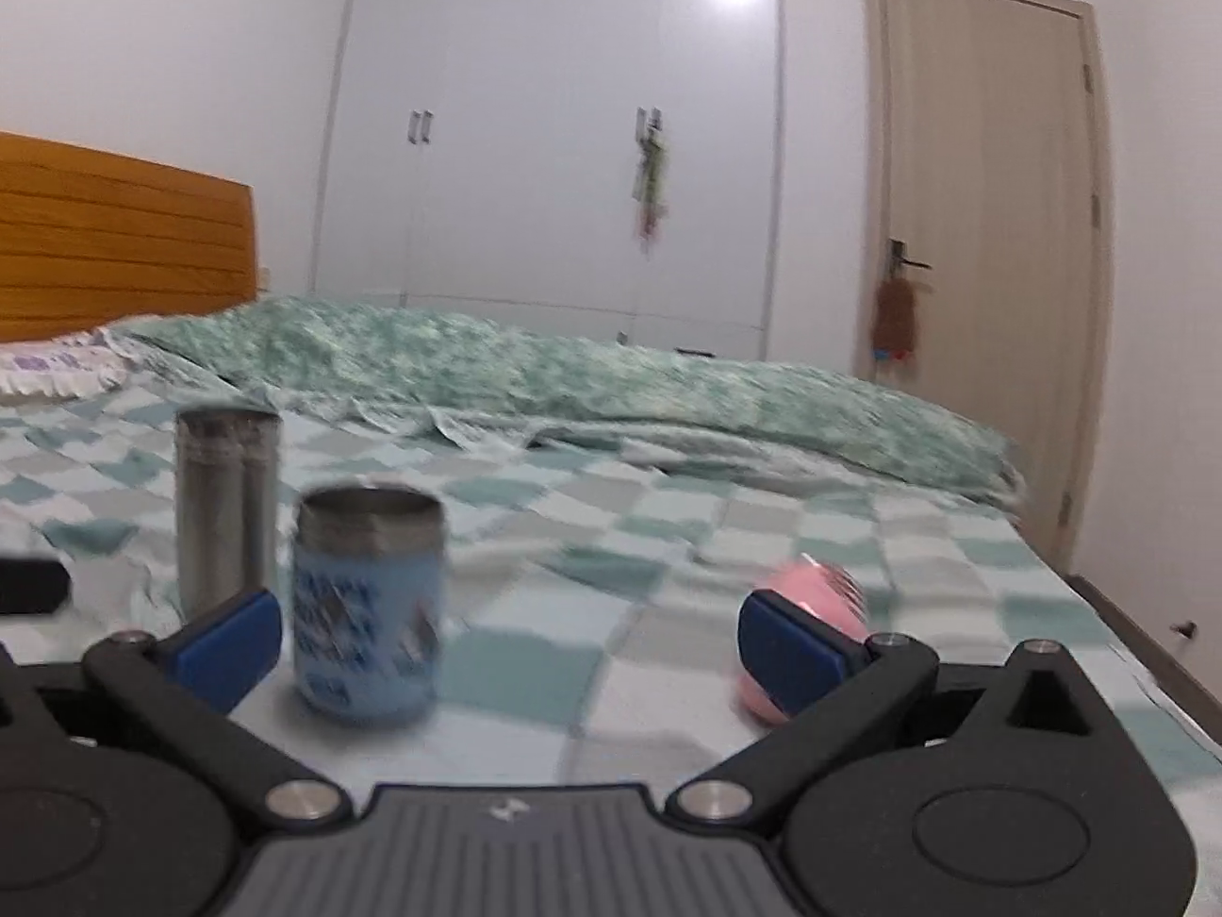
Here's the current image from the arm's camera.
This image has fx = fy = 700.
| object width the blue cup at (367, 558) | 7.5 cm |
